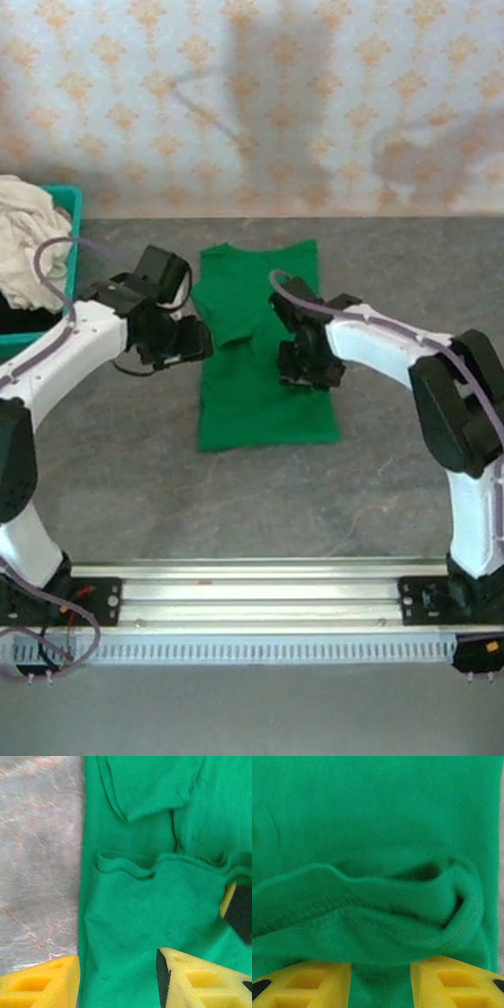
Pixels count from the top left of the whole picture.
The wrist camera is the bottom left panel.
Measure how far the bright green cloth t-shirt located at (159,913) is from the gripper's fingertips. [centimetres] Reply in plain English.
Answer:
It's 11.0 cm.
